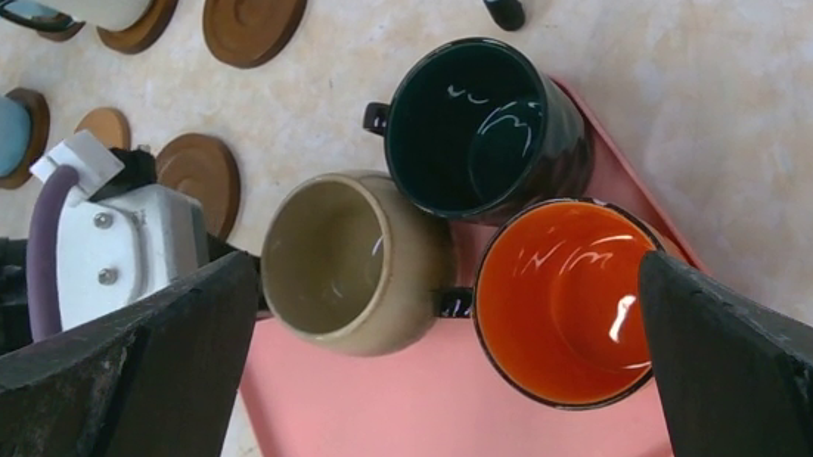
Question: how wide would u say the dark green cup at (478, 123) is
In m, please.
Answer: 0.089

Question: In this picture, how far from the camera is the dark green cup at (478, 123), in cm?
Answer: 37.9

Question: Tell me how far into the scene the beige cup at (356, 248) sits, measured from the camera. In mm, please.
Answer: 373

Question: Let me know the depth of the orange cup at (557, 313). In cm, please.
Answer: 32.8

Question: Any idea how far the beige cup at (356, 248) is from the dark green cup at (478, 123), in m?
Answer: 0.103

